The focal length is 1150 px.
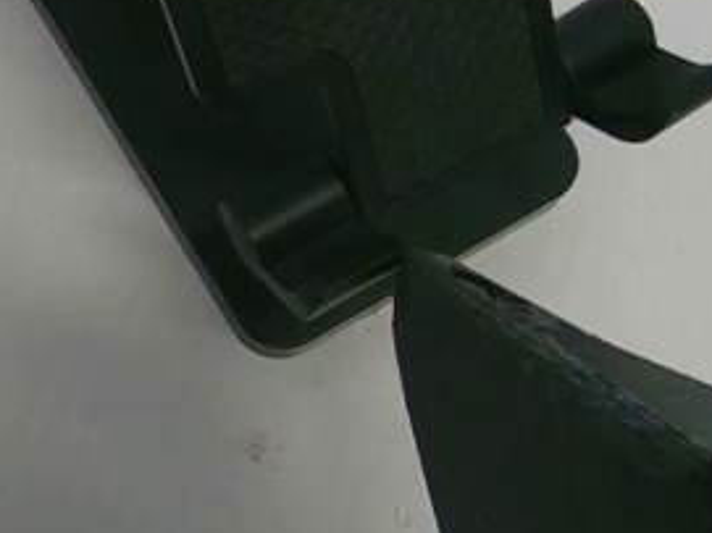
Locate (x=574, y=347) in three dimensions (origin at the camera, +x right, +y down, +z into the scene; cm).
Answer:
(1.9, 0.7, 11.7)

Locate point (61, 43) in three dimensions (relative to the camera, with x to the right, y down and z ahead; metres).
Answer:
(-0.059, -0.045, 0.222)

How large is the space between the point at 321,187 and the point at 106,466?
0.233 feet

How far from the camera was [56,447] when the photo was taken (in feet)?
0.678

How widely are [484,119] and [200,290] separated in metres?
0.068

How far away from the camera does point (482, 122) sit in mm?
179

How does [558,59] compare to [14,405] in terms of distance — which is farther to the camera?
[14,405]

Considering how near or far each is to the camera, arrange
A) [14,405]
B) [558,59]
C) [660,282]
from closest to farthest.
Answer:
[558,59] < [14,405] < [660,282]

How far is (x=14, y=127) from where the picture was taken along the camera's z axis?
220mm

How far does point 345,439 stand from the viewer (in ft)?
0.707

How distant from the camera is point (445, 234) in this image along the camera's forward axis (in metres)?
0.220

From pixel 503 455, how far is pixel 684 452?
3.1cm

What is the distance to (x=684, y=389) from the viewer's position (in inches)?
4.25

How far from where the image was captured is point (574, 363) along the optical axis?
4.39 inches

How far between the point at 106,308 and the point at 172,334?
0.013 m

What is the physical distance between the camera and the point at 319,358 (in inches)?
8.63

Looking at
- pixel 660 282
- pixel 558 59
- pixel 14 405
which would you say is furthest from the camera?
pixel 660 282

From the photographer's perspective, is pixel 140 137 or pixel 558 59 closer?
pixel 558 59

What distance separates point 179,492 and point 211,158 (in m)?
0.061

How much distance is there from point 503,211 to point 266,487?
0.067 meters

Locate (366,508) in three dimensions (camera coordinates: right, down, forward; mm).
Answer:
(0, 42, 213)

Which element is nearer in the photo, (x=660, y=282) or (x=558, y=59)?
(x=558, y=59)

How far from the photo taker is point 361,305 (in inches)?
8.48
